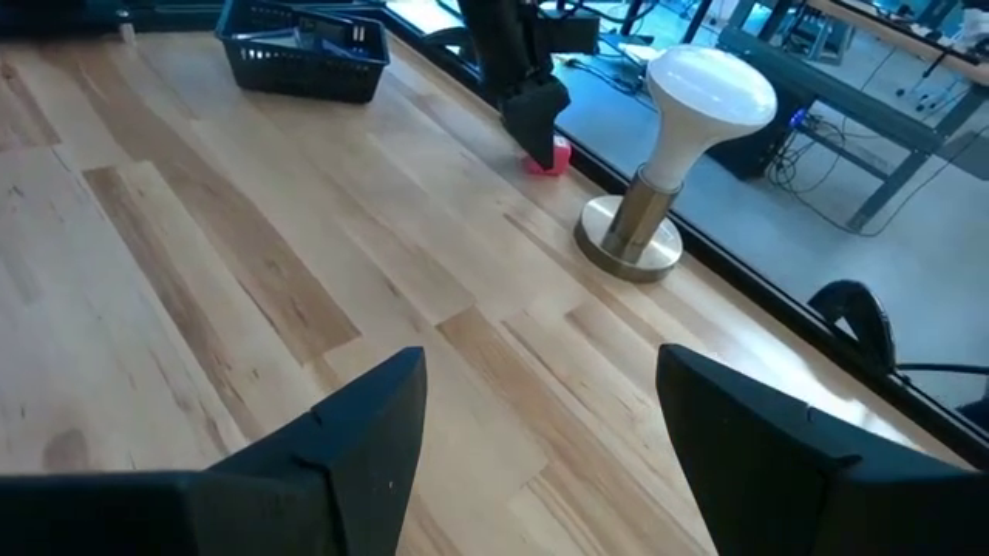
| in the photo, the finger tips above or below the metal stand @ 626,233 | below |
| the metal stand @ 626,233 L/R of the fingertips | right |
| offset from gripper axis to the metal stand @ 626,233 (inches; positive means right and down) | [3.8, 2.5] |
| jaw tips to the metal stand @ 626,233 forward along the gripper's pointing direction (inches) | 13.2 |
